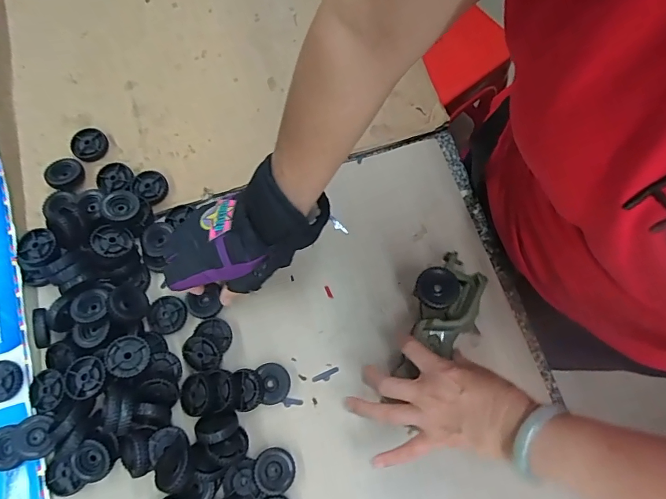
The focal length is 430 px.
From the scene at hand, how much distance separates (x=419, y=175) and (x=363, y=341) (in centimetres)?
23.2

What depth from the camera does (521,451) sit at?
13.15 inches

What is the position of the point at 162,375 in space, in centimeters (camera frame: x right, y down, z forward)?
(-19.1, 14.1, 48.0)

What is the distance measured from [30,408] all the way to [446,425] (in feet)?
1.442

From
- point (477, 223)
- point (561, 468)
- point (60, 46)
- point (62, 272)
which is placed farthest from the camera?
point (60, 46)

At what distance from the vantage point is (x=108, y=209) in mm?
500

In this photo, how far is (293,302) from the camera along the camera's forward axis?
518mm

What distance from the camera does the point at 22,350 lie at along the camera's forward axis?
49.4 centimetres

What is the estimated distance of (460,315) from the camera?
1.467ft

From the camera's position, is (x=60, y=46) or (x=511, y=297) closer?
(x=511, y=297)

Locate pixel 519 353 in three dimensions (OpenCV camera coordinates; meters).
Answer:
(0.227, 0.127, 0.522)

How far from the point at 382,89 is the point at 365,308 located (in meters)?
0.270

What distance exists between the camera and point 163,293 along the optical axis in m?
0.519

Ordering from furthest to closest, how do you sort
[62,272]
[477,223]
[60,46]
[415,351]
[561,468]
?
[60,46], [477,223], [62,272], [415,351], [561,468]

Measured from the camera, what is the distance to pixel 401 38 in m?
0.275

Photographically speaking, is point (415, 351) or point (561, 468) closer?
point (561, 468)

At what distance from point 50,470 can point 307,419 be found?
277 millimetres

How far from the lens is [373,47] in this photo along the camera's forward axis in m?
0.284

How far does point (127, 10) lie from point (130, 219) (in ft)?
1.160

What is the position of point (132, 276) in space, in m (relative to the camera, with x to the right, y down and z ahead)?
(-0.241, 0.033, 0.515)

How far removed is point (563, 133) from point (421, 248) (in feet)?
1.126

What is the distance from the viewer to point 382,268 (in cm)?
53.2
